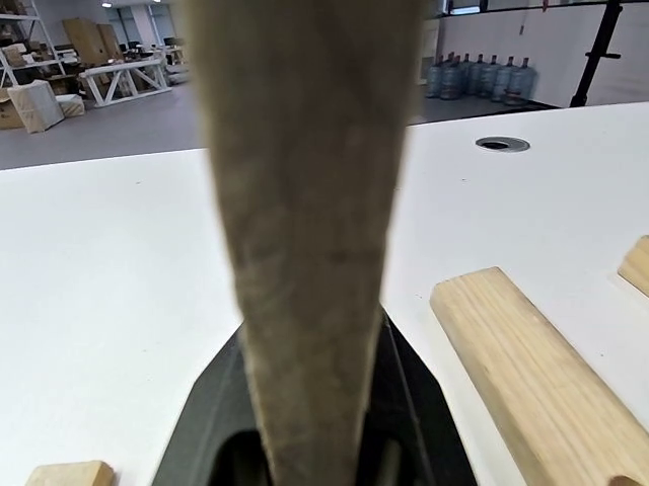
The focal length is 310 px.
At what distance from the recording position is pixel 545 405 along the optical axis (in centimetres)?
9.6

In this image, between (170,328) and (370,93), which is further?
(170,328)

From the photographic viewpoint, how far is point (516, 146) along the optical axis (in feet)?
1.023

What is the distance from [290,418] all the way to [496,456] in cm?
9.0

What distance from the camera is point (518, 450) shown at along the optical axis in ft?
0.312

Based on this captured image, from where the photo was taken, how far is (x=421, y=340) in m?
0.139

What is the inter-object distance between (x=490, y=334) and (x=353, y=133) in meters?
0.105

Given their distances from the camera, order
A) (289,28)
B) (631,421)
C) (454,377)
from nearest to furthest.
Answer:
(289,28), (631,421), (454,377)

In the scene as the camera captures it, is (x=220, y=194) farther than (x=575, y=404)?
No

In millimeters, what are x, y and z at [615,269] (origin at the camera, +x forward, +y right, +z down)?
(167, 158, 3)

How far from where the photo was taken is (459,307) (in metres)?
0.128

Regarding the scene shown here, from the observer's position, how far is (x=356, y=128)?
0.039 metres

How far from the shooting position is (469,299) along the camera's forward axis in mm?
129

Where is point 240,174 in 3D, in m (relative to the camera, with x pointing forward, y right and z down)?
(0.041, -0.011, -0.012)

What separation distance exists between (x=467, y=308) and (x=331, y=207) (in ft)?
0.347

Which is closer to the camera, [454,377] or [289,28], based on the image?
[289,28]

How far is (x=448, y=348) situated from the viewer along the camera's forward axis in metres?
0.135

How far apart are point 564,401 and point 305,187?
109 millimetres

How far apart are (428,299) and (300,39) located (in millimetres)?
140

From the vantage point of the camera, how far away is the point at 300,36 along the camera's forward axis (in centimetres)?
3.6

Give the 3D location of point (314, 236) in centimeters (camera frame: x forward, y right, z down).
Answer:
(4.2, -0.1, -0.4)

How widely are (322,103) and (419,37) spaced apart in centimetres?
1.5

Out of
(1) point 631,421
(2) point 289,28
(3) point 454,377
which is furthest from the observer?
(3) point 454,377
